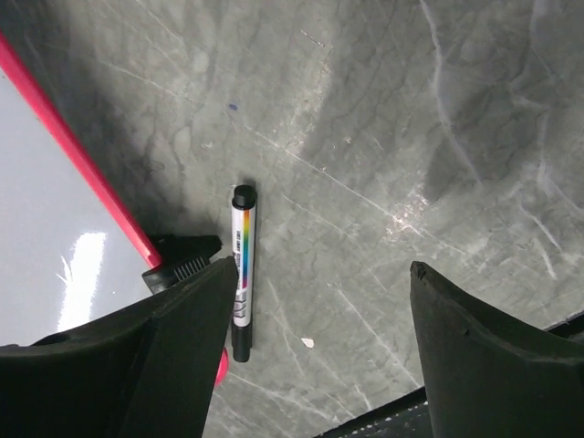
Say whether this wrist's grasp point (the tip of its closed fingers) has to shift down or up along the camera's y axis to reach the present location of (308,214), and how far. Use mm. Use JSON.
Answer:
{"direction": "up", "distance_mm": 20}

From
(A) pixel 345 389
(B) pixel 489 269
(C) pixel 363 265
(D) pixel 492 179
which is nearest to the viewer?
(D) pixel 492 179

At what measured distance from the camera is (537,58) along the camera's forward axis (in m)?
0.113

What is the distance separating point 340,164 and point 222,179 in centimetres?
6.0

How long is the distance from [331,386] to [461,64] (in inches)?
8.95

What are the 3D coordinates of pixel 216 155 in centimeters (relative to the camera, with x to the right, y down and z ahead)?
(-3.3, -2.8, 18.2)

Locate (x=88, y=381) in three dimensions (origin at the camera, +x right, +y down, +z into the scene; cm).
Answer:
(-3.1, 2.5, 6.5)

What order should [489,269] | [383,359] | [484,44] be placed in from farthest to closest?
1. [383,359]
2. [489,269]
3. [484,44]

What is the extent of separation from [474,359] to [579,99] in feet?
0.312

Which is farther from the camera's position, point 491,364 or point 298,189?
point 298,189

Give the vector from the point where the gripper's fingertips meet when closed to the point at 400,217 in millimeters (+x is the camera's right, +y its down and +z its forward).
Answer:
(36, -19, 19)

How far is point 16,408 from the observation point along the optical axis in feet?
0.184

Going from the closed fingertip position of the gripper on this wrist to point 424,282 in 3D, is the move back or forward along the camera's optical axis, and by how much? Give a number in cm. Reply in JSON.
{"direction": "back", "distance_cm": 3.3}

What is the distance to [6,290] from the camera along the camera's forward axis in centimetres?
19.8

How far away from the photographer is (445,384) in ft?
0.307

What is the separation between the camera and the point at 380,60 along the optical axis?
131 mm

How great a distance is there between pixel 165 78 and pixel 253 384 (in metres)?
0.236

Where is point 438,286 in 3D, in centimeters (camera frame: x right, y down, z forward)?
(4.2, 1.9, 10.9)

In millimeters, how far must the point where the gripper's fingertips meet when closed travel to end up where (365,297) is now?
68

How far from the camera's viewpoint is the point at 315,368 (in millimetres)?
267

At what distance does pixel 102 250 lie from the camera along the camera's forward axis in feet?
0.648

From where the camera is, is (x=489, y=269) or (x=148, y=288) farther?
(x=148, y=288)

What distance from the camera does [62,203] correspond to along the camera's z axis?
183 millimetres

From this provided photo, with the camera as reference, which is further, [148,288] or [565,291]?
[148,288]

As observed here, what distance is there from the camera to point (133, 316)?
0.304 ft

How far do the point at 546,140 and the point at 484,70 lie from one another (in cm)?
3.3

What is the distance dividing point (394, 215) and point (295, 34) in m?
0.082
